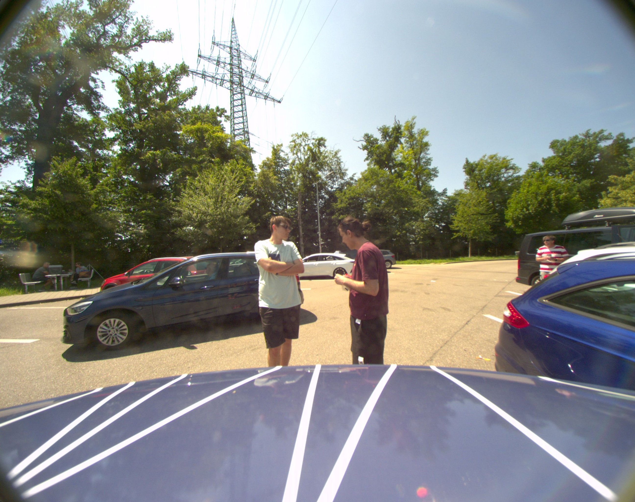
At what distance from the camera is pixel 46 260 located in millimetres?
16072

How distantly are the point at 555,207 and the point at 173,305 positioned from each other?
3410 centimetres

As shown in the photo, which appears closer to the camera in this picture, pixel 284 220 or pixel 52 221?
pixel 52 221

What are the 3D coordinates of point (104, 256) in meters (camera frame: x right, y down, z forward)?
(-18.25, 0.25, 18.98)

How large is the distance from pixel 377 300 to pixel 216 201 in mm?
17115

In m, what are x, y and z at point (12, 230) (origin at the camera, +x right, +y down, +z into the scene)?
(-21.20, -1.57, 15.45)

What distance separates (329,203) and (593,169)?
60878mm

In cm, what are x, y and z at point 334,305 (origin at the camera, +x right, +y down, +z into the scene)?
(13, 42, 181)

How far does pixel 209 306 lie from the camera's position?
418cm

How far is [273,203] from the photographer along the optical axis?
26633 millimetres

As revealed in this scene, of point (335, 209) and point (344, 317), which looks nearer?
point (344, 317)

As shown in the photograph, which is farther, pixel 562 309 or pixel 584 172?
pixel 584 172

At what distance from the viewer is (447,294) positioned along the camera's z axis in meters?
7.82

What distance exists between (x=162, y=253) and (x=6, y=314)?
14.5 metres

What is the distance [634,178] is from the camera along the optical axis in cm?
1353

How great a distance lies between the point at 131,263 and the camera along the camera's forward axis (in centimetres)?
1893

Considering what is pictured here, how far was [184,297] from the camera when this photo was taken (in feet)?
13.3

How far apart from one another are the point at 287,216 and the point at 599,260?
75.0ft

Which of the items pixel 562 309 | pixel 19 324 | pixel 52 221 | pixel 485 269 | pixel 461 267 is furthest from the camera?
pixel 461 267

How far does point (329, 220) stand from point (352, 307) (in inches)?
1054

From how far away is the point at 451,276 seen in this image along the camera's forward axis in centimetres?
1262

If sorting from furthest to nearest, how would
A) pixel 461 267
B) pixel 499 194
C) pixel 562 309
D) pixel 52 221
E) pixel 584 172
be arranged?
pixel 584 172
pixel 499 194
pixel 461 267
pixel 52 221
pixel 562 309

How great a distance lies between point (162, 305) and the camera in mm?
3869
